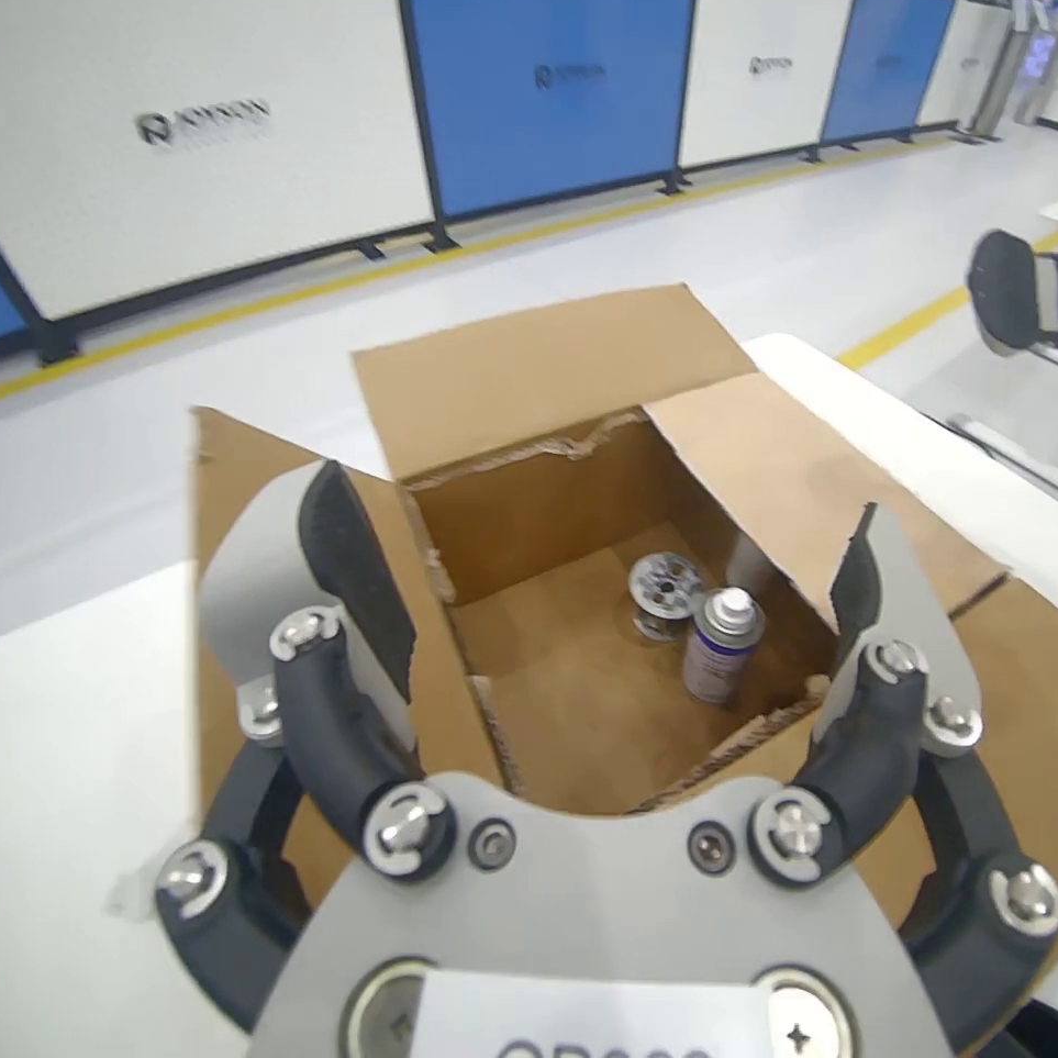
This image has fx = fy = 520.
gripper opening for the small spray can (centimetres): 4.3
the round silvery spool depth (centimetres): 40.2
